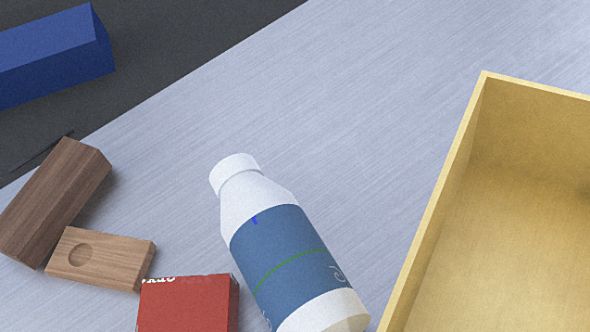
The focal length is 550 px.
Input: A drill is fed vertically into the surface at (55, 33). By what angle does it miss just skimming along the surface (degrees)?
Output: 90°
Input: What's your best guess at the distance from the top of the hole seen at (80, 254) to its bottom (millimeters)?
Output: 3 mm
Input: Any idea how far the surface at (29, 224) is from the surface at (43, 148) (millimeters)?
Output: 76 mm
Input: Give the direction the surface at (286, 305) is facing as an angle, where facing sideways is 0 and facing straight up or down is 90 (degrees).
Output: 63°
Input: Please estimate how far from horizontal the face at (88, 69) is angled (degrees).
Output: 90°
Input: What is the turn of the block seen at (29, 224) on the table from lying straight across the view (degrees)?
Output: 63°
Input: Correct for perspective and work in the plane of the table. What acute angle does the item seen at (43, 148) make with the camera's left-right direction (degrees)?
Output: 37°
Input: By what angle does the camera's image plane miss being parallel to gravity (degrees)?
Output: 57°
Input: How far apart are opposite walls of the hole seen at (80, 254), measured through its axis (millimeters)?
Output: 15 mm
